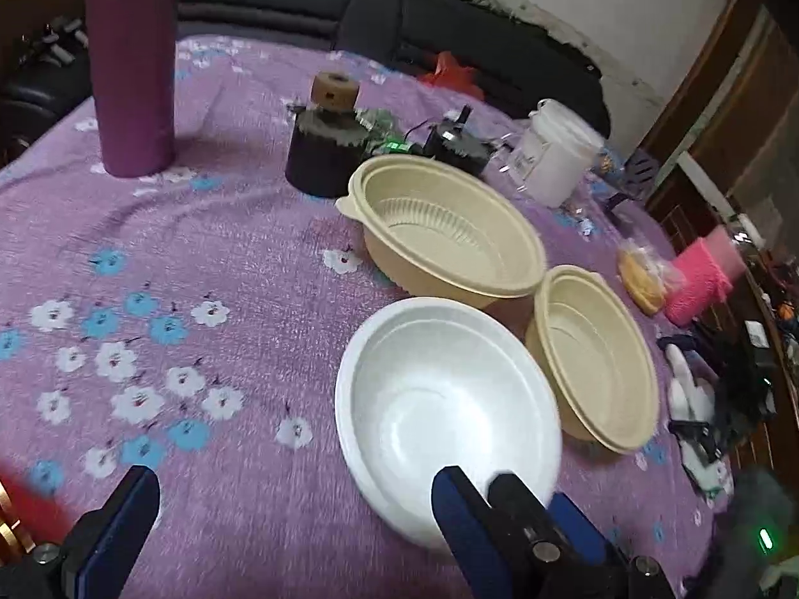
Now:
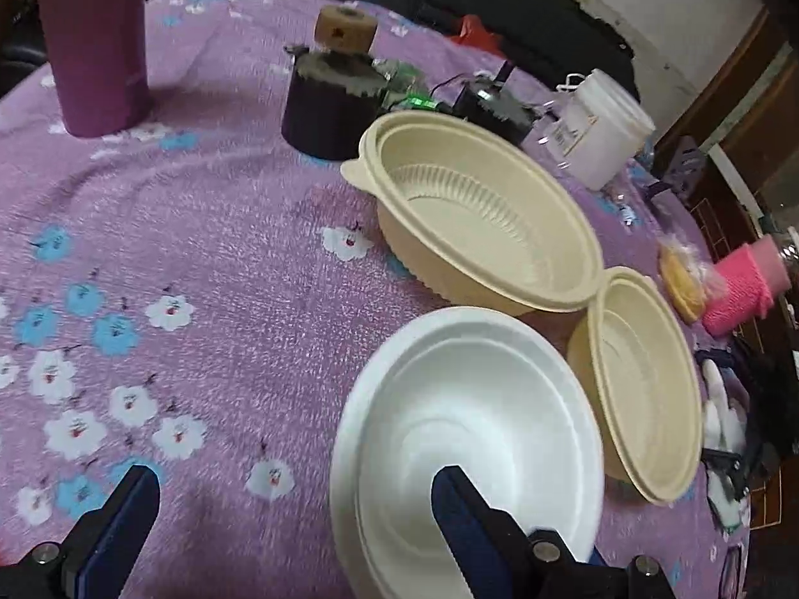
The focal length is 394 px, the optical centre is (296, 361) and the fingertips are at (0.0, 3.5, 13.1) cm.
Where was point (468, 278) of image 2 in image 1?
[436, 278]
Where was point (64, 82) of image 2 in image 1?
[106, 128]
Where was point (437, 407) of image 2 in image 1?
[413, 378]
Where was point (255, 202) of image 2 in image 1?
[270, 231]
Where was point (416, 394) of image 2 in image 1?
[392, 367]
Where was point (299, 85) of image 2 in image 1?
[299, 139]
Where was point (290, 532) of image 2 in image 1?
[311, 473]
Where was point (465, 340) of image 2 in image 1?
[425, 321]
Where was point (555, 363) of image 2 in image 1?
[506, 337]
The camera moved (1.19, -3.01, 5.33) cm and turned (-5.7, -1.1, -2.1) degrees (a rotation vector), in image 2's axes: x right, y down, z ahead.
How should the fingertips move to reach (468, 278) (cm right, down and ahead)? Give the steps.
In image 1: (436, 278)
Lens distortion: noticeable, but triangulation still works here
With the camera's turn undone = (436, 278) rotated by (5.7, 1.1, 2.1) degrees = (452, 241)
Shift in y = 241 − 278 = -37 px
Pixels from centre = 241 − 361 = -120 px
Depth = (focal length × move down − pixels from centre × move ahead) ÷ shift = (394 × (-3.01) − (-120) × 5.33) ÷ (-37) = (-1185.94 − (-639.6)) ÷ (-37) = -546.34 ÷ (-37) = 14.8 cm
Right of the camera ≈ 7.1 cm
Down from the camera ≈ -3.5 cm
From the fingertips = (right, down, depth) − fingertips = (7.1, -3.5, 14.8) − (0.0, 3.5, 13.1) = (7.1, -7.0, 1.7) cm
Between the fingers? no
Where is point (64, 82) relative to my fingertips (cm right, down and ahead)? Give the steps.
In image 1: (106, 128)
Lens distortion: too large to triangulate
Depth ≈ 16.3 cm
Right of the camera ≈ -14.3 cm
Down from the camera ≈ -17.2 cm
From the fingertips = (right, down, depth) − fingertips = (-14.3, -17.2, 16.3) − (0.0, 3.5, 13.1) = (-14.3, -20.7, 3.2) cm
Between the fingers? no
